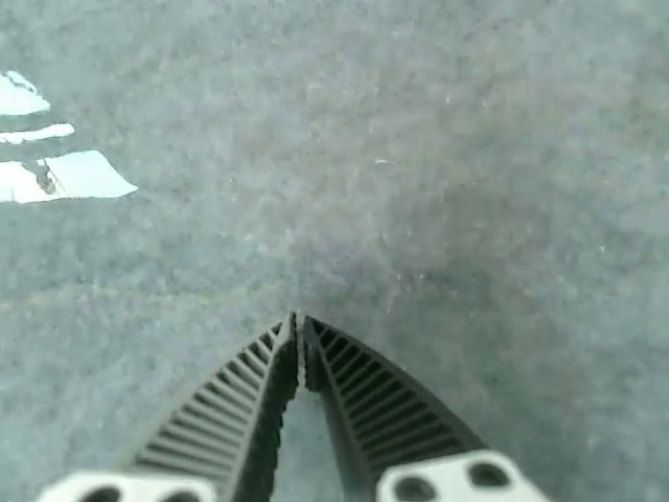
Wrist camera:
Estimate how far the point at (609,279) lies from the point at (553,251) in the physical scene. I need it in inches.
roughly 0.7 inches

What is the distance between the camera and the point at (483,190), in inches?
Maybe 5.7 inches.

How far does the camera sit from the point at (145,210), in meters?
The depth is 0.150 meters.

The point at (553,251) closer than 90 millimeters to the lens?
No

